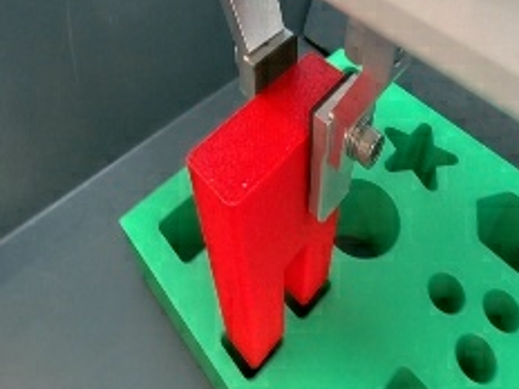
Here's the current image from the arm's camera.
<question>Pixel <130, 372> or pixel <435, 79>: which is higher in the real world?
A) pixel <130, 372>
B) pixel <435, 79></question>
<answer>B) pixel <435, 79></answer>
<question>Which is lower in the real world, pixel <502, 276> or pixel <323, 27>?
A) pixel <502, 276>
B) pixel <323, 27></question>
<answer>B) pixel <323, 27></answer>
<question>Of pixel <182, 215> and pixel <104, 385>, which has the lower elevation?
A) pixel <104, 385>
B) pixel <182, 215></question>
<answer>A) pixel <104, 385></answer>
